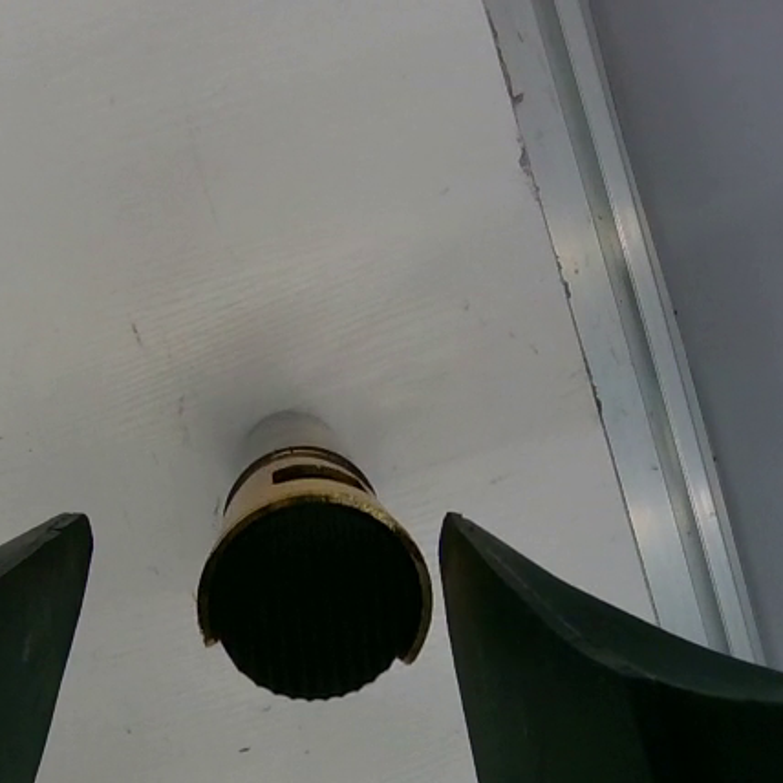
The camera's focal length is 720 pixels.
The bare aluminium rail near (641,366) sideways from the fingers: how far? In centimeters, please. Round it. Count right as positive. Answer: +16
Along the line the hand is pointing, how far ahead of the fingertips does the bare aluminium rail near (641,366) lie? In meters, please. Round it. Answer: 0.14
